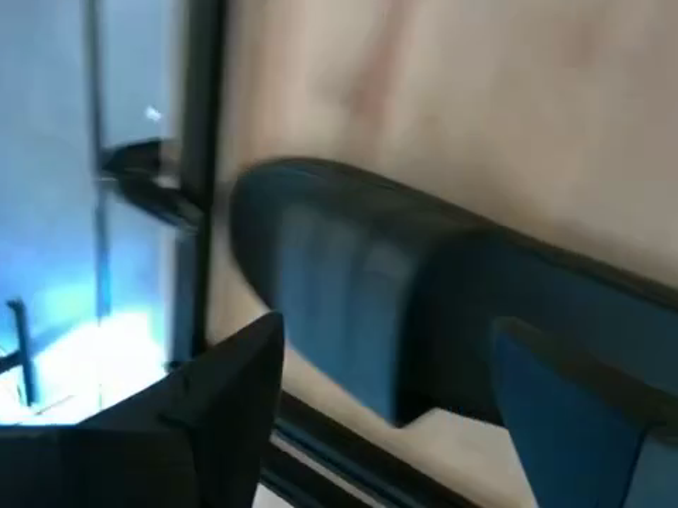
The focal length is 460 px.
1. From where this photo was taken, how far away is the spot at pixel [283, 215]? I need it in centimeters. Leave out the unit.
23.4
2. Checking: how far is the spot at pixel [27, 364] from my camera right now? I need it in centimeters. Leave out the unit.
255.2
3. Length of the straight line joining the spot at pixel [338, 416] and the spot at pixel [27, 364]? I need it in centimeters. Leave out the unit.
287.8
4. the spot at pixel [544, 106] or the spot at pixel [219, 138] nearer to camera
spot at pixel [544, 106]
5. Compared with the spot at pixel [329, 304], is the spot at pixel [338, 416] farther from the camera? Yes or no?
Yes
